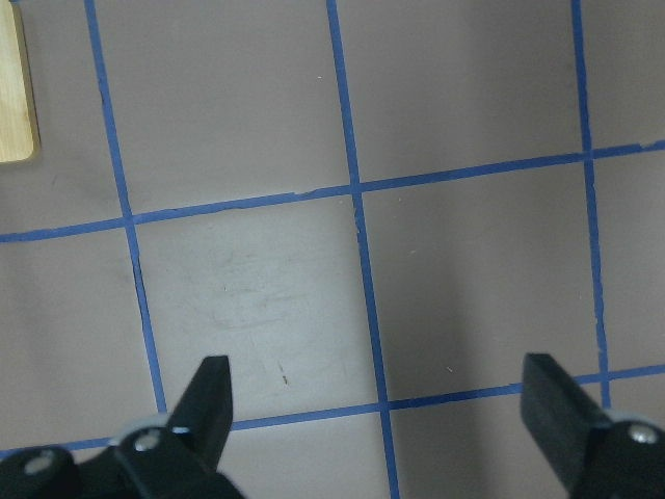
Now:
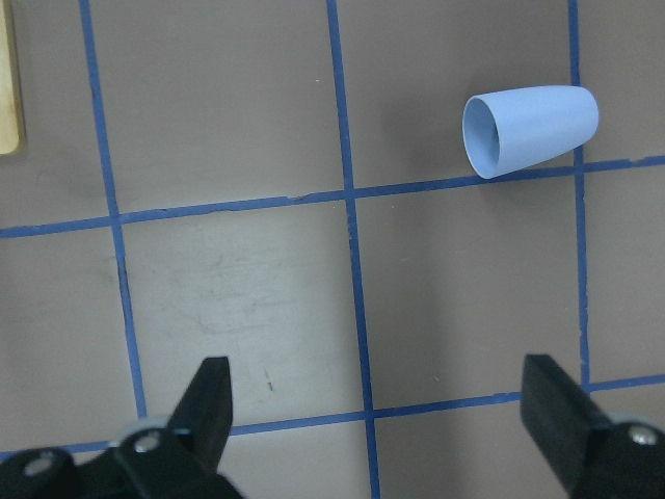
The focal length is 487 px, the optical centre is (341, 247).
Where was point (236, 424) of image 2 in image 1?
[251, 418]
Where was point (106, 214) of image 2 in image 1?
[119, 215]
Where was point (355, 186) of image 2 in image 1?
[361, 180]
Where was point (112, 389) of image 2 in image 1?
[132, 385]
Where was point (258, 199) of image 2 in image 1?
[266, 196]
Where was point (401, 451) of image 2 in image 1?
[416, 442]
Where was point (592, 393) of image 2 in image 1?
[611, 382]
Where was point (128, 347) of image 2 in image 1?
[145, 344]
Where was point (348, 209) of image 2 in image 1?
[355, 203]
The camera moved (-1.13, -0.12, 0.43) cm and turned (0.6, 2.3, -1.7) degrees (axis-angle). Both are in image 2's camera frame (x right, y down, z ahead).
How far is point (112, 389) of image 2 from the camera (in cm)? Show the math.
Match in image 1: (132, 385)
Lens distortion: small
With the camera's turn undone = (132, 385) rotated by (-0.6, -2.3, 1.7) degrees = (104, 386)
Shift in x = 104 - 112 = -8 px, too small to triangulate
Depth by eye ≈ 50.3 cm
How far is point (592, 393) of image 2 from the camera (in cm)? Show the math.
Match in image 1: (611, 382)
Lens distortion: small
With the camera's turn undone = (611, 382) rotated by (-0.6, -2.3, 1.7) degrees = (583, 392)
Shift in x = 583 - 592 = -9 px, too small to triangulate
Depth by eye ≈ 52.8 cm
